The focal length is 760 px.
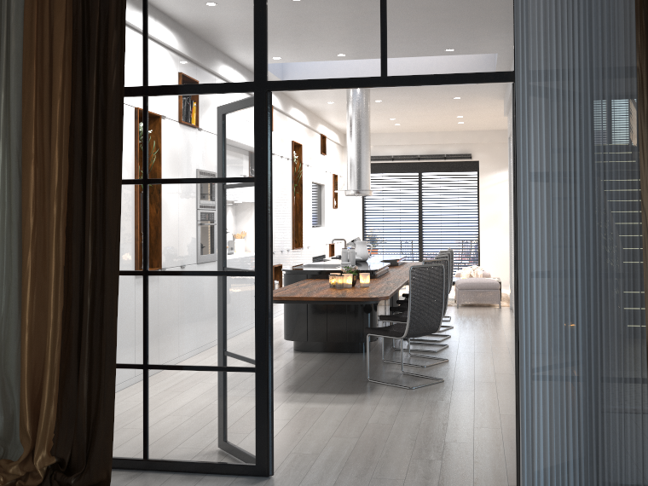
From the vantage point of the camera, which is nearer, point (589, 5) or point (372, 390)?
point (589, 5)

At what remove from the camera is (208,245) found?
420 centimetres

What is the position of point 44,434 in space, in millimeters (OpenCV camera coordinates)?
(-1444, 988, 3997)

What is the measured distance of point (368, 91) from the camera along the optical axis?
1072 centimetres

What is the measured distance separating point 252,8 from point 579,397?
2.63 metres

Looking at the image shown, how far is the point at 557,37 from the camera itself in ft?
11.7

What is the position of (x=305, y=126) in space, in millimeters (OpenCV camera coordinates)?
(-319, -2031, 13113)

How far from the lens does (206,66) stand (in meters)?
4.17

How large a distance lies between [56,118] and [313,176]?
32.2ft

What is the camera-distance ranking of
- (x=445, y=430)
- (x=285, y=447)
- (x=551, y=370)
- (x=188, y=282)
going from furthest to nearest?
(x=445, y=430), (x=285, y=447), (x=188, y=282), (x=551, y=370)

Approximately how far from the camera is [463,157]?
16.2 m

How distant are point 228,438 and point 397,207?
13.0 m

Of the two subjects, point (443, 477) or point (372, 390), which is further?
point (372, 390)

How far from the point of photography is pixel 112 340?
386 cm

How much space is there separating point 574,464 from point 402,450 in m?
1.25

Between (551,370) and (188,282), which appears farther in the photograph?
(188,282)

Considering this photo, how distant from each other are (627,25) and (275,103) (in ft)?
25.7

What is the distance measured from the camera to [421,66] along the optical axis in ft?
12.9

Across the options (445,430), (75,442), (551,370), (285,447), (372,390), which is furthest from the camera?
(372,390)

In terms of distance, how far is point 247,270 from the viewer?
13.6 feet

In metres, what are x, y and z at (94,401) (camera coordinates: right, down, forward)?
(-1.18, 0.81, 3.97)

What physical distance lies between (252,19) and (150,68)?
65cm

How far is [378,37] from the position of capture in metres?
3.98
